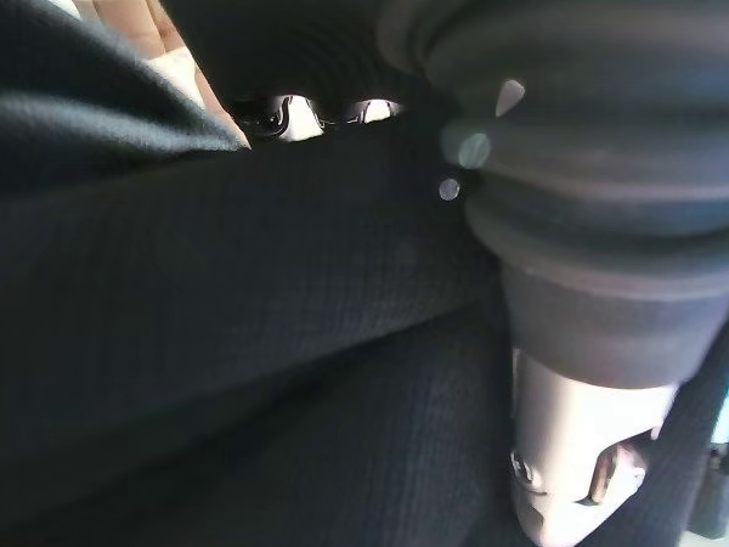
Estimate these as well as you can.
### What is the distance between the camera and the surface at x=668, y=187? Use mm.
41 millimeters

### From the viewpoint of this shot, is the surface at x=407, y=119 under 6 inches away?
Yes

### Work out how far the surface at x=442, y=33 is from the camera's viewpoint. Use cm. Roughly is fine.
5 centimeters

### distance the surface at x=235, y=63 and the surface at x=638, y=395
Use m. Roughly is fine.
0.09 meters

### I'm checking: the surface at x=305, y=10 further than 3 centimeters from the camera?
Yes

